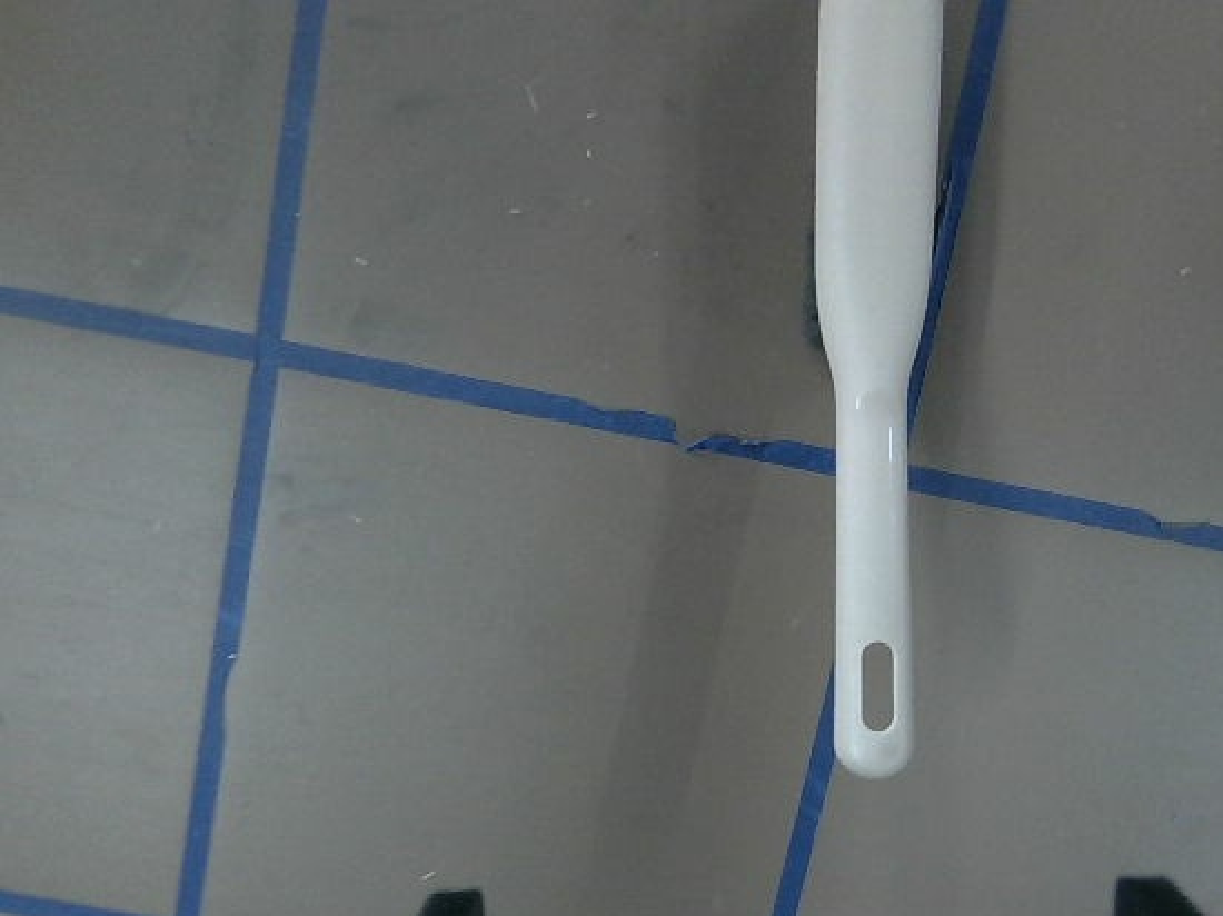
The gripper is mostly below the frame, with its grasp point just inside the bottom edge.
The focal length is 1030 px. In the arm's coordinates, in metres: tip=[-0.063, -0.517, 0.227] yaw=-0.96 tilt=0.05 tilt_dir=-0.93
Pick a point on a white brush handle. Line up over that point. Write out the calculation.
White brush handle: at (881, 45)
Spot straight below the gripper: (717, 621)
Offset right in the image ≈ 0.051 m
Offset up in the image ≈ 0.191 m
Image right, in the arm's axes = (cos(yaw), sin(yaw)) = (cos(-0.96), sin(-0.96)) = (0.574, -0.819)
Image up, in the arm's axes = (-sin(yaw), cos(yaw)) = (0.819, 0.574)
Move = offset right · image right + offset up · image up = 0.051 · (0.574, -0.819) + 0.191 · (0.819, 0.574) = (0.186, 0.068) m
Target = tip + move = (-0.063, -0.517) + (0.186, 0.068) = (0.123, -0.449) m
Length of the move = √(0.186² + 0.068²) = 0.198 m
Lined up to begin with (within 0.02 m)? 0.198 ≥ 0.02, so no
